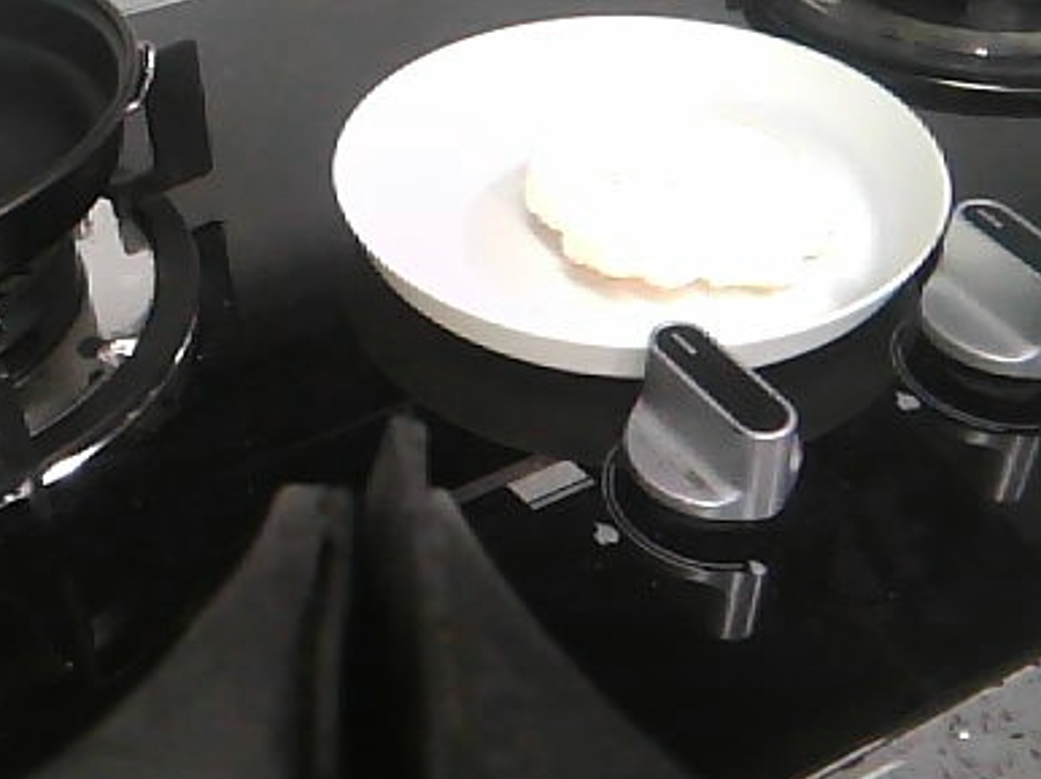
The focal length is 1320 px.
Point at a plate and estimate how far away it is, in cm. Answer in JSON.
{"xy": [432, 154], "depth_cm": 43.4}
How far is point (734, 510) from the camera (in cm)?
30.6
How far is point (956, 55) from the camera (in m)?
0.473
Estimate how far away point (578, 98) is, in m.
0.463
